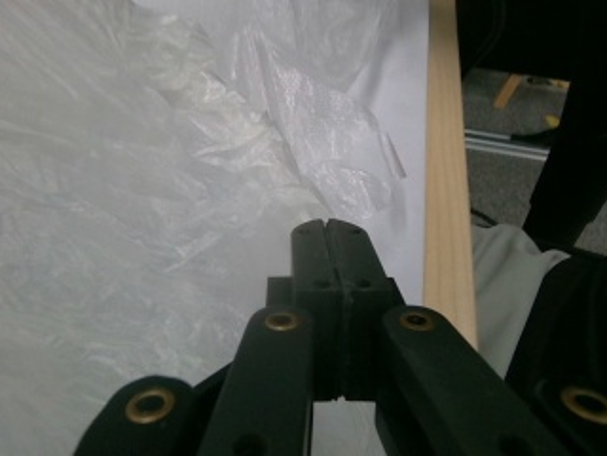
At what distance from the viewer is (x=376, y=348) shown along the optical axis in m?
0.079

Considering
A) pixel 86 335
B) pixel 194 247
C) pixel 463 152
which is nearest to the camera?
pixel 86 335

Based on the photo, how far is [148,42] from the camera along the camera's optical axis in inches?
9.44

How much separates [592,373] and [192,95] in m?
0.256

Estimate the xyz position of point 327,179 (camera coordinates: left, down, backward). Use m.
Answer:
(-0.011, -0.022, -0.189)

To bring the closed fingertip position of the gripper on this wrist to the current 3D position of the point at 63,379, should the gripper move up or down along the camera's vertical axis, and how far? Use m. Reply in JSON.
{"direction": "down", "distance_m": 0.040}

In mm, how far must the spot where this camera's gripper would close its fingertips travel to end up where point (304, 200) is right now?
67

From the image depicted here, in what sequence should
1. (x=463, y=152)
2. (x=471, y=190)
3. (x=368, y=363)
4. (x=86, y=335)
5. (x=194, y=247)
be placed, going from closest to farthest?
(x=368, y=363) → (x=86, y=335) → (x=194, y=247) → (x=463, y=152) → (x=471, y=190)

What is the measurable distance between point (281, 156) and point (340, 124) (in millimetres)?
40

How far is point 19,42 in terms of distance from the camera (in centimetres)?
22.9

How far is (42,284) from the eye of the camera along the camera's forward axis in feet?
0.477

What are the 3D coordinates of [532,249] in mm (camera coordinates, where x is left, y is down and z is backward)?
(-169, 16, -311)

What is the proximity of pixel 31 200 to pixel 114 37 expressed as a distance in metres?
0.125

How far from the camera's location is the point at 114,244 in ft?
0.531

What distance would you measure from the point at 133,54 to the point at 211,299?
165 millimetres

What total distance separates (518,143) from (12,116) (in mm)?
1230

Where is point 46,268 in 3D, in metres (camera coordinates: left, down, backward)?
(0.095, 0.015, -0.147)

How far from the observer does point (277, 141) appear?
19.4 cm

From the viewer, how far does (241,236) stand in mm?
168

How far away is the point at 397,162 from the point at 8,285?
0.170 m

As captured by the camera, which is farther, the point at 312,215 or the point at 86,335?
the point at 312,215

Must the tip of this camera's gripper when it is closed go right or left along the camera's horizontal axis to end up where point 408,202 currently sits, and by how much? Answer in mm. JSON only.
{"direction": "right", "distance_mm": 42}

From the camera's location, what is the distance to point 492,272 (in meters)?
0.278

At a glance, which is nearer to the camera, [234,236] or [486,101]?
[234,236]

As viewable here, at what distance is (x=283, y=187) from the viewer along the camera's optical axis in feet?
0.592

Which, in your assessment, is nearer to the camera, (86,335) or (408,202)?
(86,335)

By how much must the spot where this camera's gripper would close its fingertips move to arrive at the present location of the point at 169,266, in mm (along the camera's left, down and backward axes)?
(57, 8, -45)
